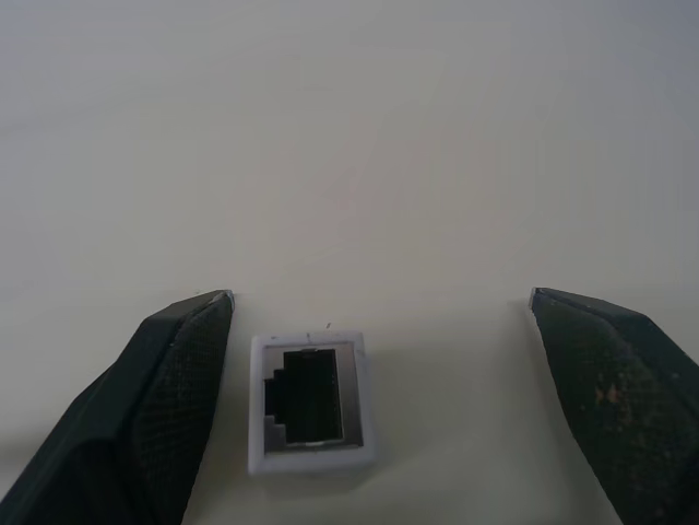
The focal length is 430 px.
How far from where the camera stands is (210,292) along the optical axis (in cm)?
10.1

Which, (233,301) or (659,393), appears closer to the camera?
(659,393)

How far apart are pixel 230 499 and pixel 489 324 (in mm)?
71

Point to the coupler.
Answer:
[311, 400]

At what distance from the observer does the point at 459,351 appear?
105 millimetres

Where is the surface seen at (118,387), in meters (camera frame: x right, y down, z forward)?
(-0.033, 0.018, 0.061)

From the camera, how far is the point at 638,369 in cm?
6.5

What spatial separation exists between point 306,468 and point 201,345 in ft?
0.098

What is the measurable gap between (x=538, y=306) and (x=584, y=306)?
0.74 inches

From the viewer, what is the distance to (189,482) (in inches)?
2.89

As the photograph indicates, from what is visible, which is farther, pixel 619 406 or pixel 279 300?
pixel 279 300

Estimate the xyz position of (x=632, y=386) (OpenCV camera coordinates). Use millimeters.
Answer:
(44, 19, 66)

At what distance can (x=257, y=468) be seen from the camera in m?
0.064

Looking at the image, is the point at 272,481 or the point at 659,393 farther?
the point at 272,481

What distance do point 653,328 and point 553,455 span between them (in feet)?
0.129

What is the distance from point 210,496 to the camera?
84 millimetres

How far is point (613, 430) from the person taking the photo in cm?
7.0

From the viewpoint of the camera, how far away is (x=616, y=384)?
0.228 ft
